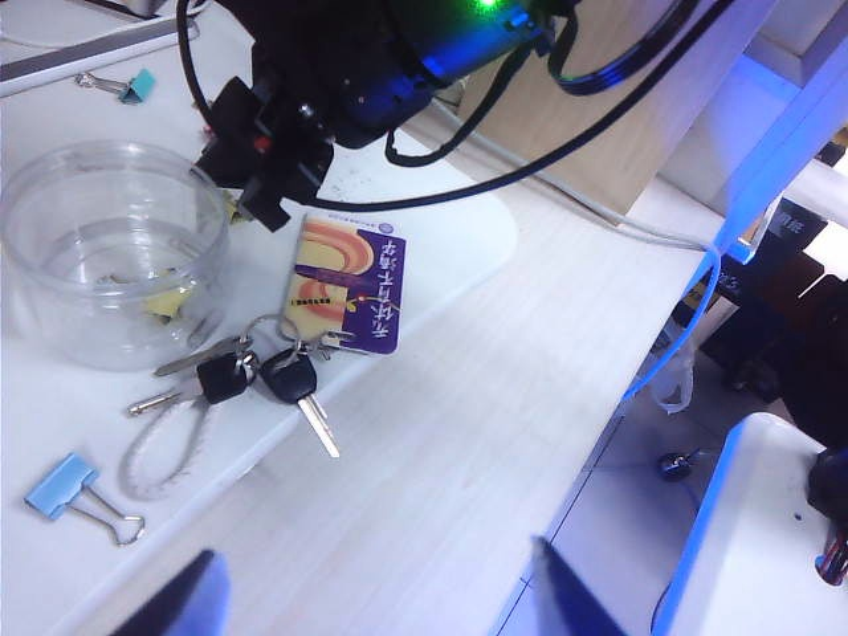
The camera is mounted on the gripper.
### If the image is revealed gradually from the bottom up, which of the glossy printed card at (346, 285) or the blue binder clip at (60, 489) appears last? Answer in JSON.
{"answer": "the glossy printed card"}

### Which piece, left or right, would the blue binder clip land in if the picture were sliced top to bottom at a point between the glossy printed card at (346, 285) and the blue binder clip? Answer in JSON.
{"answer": "left"}

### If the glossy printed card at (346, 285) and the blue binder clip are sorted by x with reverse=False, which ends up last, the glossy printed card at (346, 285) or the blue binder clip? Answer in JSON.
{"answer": "the glossy printed card"}

